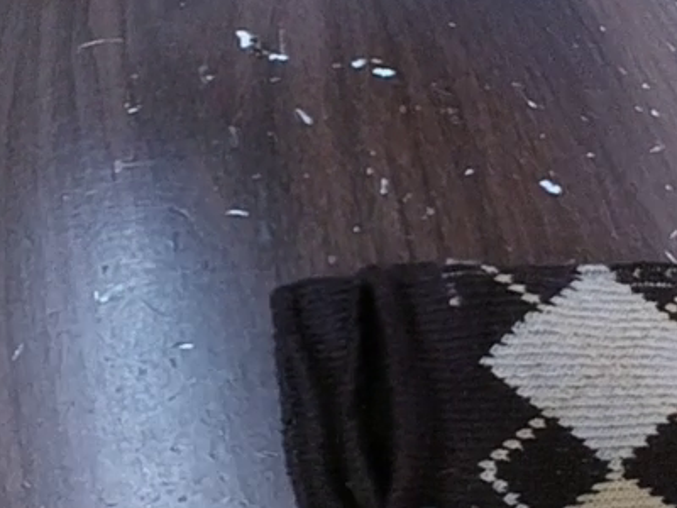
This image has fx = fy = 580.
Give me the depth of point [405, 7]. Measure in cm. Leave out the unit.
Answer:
14.9
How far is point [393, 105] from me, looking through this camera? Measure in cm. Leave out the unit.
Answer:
13.6
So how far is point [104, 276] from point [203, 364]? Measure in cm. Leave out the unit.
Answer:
3.1
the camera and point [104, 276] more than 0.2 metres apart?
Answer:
No.
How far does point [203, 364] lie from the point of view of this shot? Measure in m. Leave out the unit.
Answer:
0.113
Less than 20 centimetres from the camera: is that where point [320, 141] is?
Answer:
Yes.
